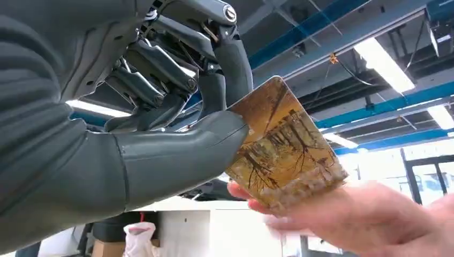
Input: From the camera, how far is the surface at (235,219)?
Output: 44.7 centimetres.
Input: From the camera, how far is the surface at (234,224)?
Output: 44.3 centimetres.
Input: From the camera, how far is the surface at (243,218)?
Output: 45.7 centimetres.
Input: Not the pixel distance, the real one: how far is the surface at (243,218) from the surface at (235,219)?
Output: 2.0 centimetres.
